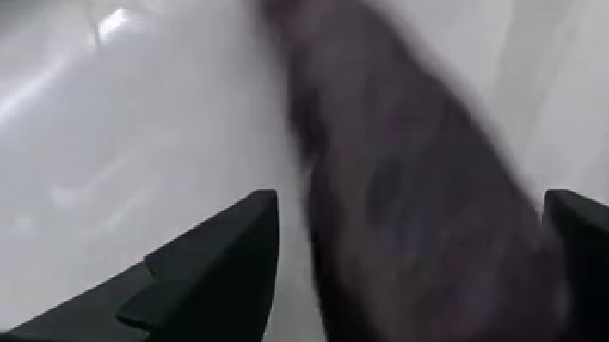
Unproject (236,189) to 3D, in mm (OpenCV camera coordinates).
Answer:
(-15, 4, 129)

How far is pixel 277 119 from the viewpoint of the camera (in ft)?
0.463

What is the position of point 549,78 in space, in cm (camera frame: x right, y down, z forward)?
(6.5, -2.4, 14.0)

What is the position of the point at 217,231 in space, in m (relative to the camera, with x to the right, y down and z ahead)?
(-0.013, 0.009, 0.087)

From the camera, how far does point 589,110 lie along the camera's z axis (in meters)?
0.132

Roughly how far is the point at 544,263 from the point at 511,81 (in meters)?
0.066

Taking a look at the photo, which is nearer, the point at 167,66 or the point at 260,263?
the point at 260,263

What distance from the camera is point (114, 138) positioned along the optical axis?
0.468 ft

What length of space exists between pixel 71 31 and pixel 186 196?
0.252ft

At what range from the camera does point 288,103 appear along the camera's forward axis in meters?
0.140

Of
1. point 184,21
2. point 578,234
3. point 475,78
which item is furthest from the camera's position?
point 184,21

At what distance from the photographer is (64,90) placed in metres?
0.155

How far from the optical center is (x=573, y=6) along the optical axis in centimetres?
15.8

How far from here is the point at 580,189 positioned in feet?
0.389

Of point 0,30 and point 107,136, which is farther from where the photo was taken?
point 0,30

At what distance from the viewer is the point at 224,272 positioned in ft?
0.255

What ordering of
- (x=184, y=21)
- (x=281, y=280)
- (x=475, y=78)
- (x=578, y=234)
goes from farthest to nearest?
(x=184, y=21)
(x=475, y=78)
(x=281, y=280)
(x=578, y=234)

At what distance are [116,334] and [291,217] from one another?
2.59 inches

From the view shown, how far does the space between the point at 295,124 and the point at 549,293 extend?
0.069 meters

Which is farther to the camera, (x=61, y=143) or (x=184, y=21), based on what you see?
(x=184, y=21)

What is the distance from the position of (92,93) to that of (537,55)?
121 mm

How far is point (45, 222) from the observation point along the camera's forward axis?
0.129 metres

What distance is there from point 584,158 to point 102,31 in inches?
5.46
